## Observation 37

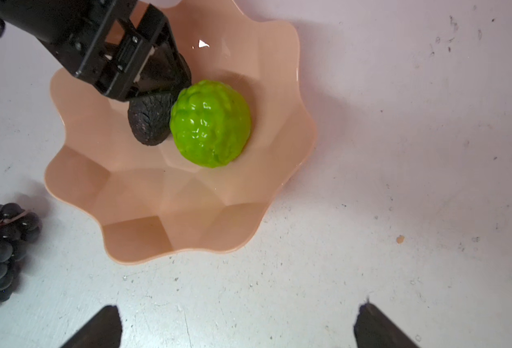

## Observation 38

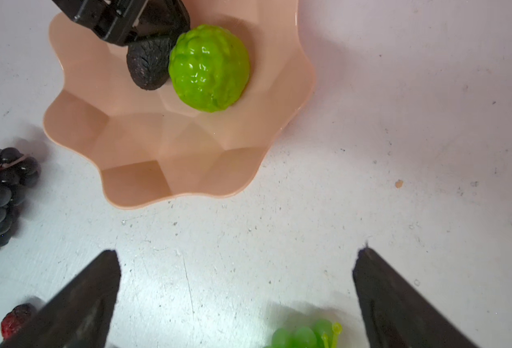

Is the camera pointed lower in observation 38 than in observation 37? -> yes
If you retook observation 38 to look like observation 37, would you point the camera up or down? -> up
